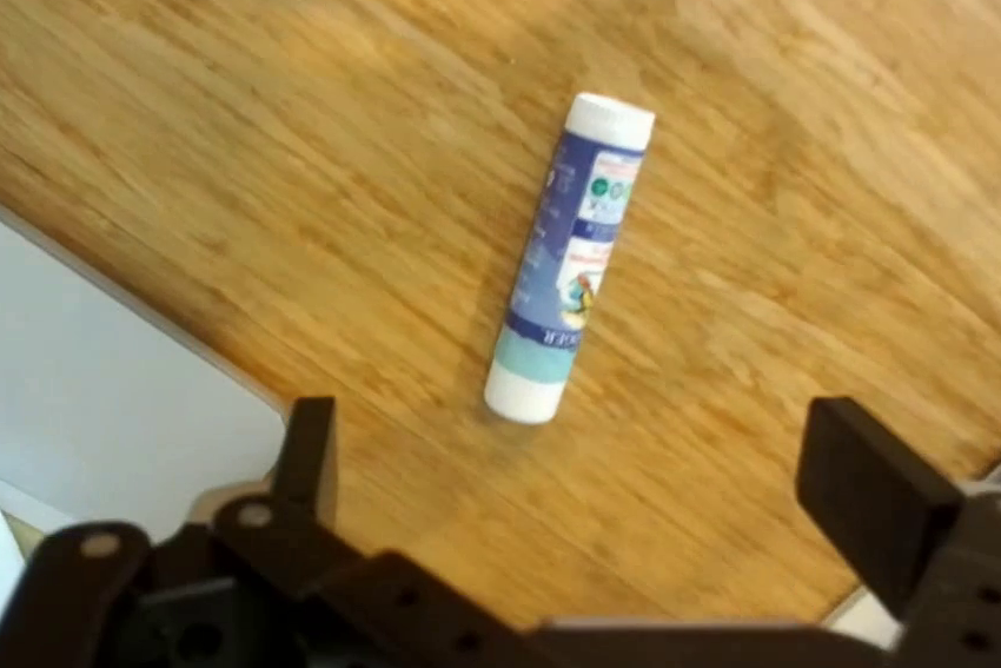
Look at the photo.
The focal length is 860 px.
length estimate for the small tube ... 0.102m
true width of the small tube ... 0.024m
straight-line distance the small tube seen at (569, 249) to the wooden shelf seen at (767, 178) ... 0.060m
